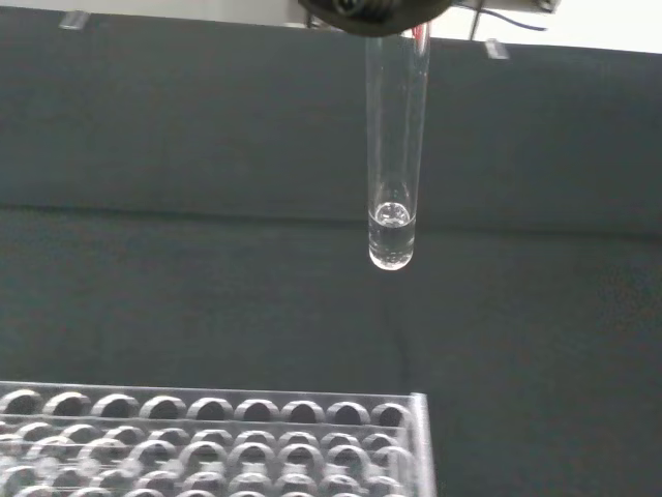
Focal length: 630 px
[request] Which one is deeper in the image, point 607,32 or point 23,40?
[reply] point 607,32
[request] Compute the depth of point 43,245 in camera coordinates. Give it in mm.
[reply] 483
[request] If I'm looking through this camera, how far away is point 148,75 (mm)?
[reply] 654
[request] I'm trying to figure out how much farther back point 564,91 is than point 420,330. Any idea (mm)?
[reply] 250
